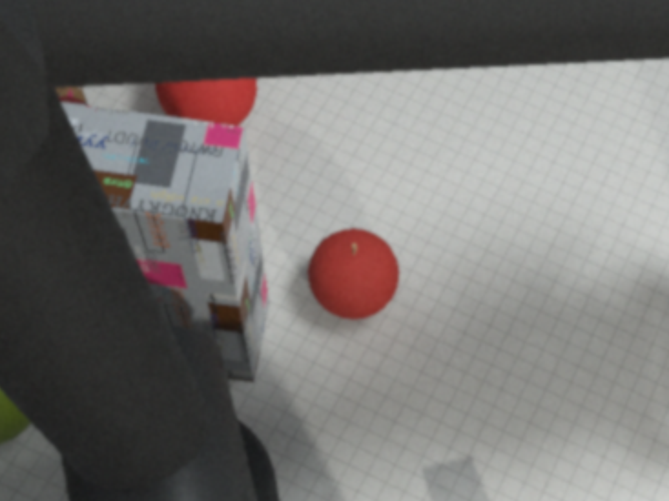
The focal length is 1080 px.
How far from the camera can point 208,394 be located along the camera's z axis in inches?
23.85

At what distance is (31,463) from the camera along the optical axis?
741 millimetres

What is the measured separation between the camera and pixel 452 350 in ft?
2.558

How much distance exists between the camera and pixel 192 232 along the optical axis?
1.964 feet

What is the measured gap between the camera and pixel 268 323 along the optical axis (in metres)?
0.792
